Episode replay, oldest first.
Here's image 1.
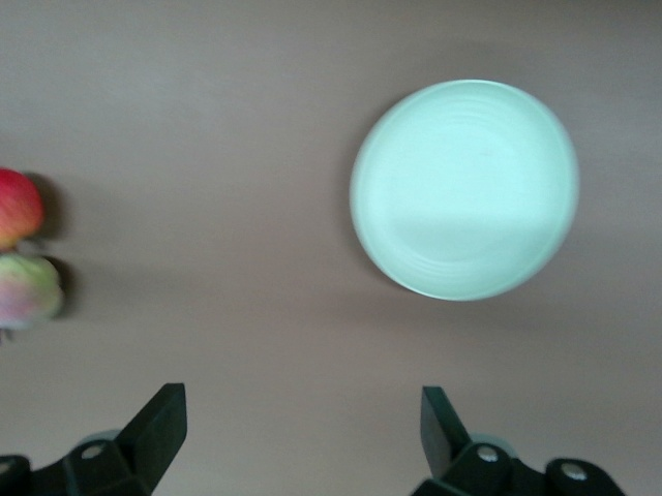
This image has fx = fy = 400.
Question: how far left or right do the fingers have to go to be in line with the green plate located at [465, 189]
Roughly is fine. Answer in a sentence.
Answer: The left/right displacement of the green plate located at [465, 189] relative to the tool tip is 15 cm to the right.

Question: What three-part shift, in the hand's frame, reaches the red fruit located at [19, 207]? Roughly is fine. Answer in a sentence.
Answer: Using the gripper's own axes, the move from the fingertips to the red fruit located at [19, 207] is 30 cm to the left, 7 cm up and 25 cm forward.

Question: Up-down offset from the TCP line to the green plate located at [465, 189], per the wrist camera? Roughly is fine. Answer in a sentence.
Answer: The vertical component of the green plate located at [465, 189]'s offset from the gripper axis, in the wrist image, is 9 cm up.

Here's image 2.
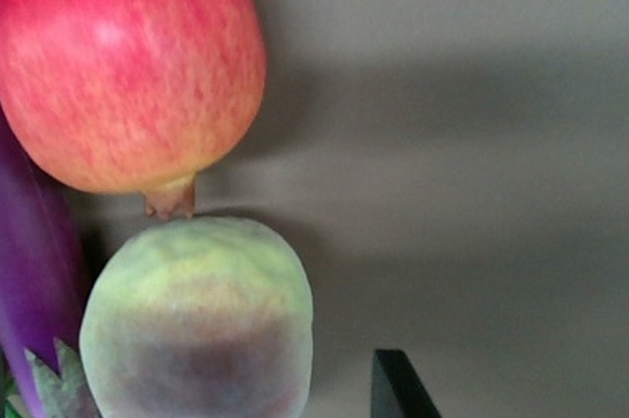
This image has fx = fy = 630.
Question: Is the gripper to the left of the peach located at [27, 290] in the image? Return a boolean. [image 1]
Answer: False

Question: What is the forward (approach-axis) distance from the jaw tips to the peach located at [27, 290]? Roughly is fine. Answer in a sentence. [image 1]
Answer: Along the gripper's pointing direction, the peach located at [27, 290] lies ahead of the fingertips by 26 cm.

